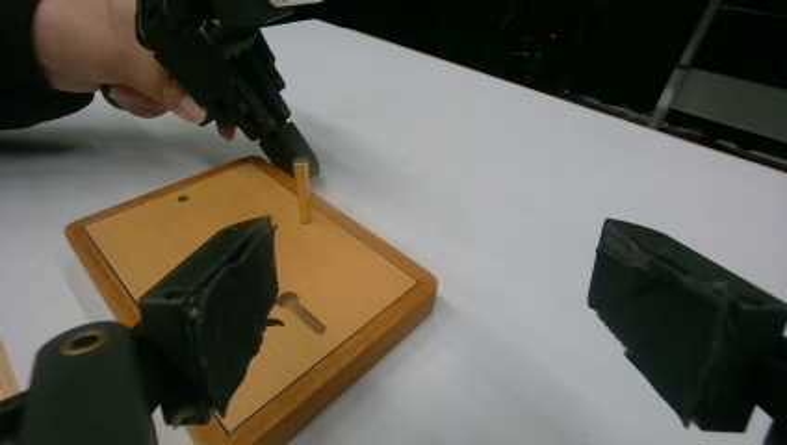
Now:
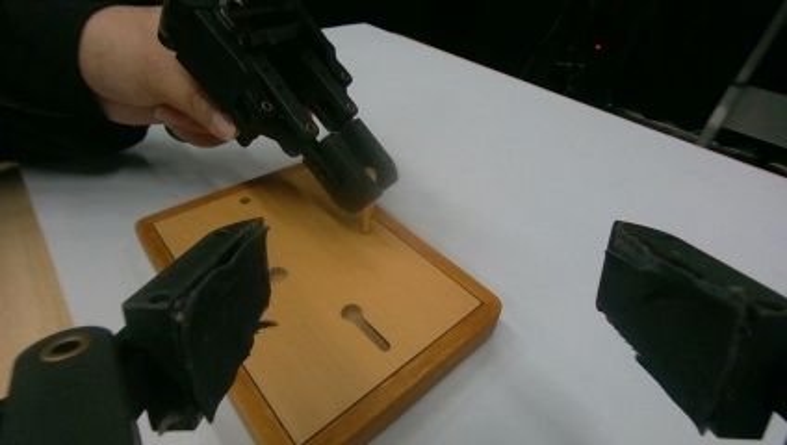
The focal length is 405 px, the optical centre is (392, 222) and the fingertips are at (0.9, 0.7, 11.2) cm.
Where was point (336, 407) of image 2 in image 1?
[269, 391]
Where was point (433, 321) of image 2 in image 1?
[369, 302]
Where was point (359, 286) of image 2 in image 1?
[296, 274]
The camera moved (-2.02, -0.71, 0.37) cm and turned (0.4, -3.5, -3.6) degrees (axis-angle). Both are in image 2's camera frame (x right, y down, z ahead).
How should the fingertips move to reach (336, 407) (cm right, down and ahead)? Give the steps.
In image 1: (269, 391)
Lens distortion: small
Without the rotation = (269, 391) rotated by (-0.4, 3.5, 3.6) degrees = (285, 384)
Shift in x = 285 − 336 = -51 px
Pixels from centre = 285 − 392 = -107 px
Depth = (focal length × move right − pixels from centre × move ahead) / shift = (405 × (-2.02) − (-107) × 0.37) / (-51) = (-818.1 − (-39.59)) / (-51) = -778.51 / (-51) = 15.3 cm
Right of the camera = (x − centre x) × depth / focal length = (336 − 392) × 15.3 / 405 = -2.1 cm
Down from the camera = (y − centre y) × depth / focal length = (407 − 222) × 15.3 / 405 = 7.0 cm
Offset = (right, down, depth) − fingertips = (-2.1, 7.0, 15.3) − (0.9, 0.7, 11.2) = (-3.0, 6.3, 4.1) cm
Between the fingers? no
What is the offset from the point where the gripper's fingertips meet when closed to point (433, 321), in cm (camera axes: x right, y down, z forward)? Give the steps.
In image 1: (369, 302)
Lens distortion: small
Without the rotation = (369, 302) rotated by (-0.4, 3.5, 3.6) degrees = (389, 304)
Shift in x = 389 − 433 = -44 px
Pixels from centre = 389 − 392 = -3 px
Depth = (focal length × move right − pixels from centre × move ahead) / shift = (405 × (-2.02) − (-3) × 0.37) / (-44) = (-818.1 − (-1.11)) / (-44) = -816.99 / (-44) = 18.6 cm
Right of the camera = (x − centre x) × depth / focal length = (433 − 392) × 18.6 / 405 = 1.9 cm
Down from the camera = (y − centre y) × depth / focal length = (321 − 222) × 18.6 / 405 = 4.5 cm
Offset = (right, down, depth) − fingertips = (1.9, 4.5, 18.6) − (0.9, 0.7, 11.2) = (1.0, 3.8, 7.4) cm
Between the fingers? no
